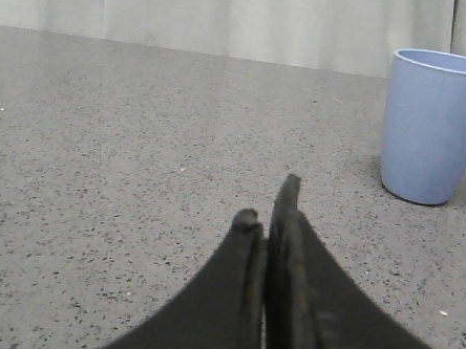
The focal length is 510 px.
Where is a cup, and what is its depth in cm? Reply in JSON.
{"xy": [441, 94], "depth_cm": 34.9}
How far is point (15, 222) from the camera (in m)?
0.293
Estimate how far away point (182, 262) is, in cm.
27.9
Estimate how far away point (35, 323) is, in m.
0.224
